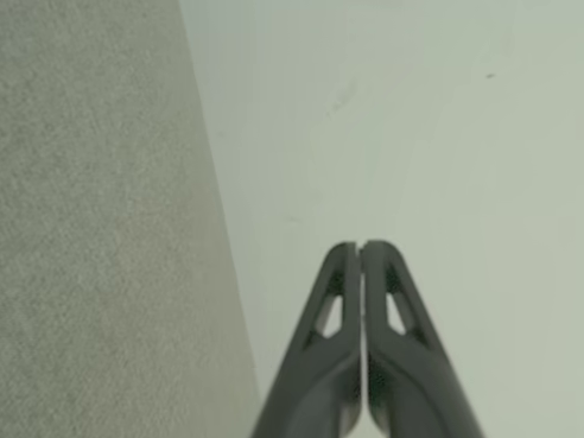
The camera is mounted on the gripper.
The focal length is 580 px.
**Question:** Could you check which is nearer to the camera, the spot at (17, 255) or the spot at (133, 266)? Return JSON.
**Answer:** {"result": "spot at (17, 255)"}

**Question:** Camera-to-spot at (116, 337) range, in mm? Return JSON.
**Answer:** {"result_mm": 257}

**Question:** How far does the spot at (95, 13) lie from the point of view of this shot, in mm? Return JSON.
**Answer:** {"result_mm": 239}

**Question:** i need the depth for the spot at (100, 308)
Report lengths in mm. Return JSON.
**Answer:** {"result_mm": 242}

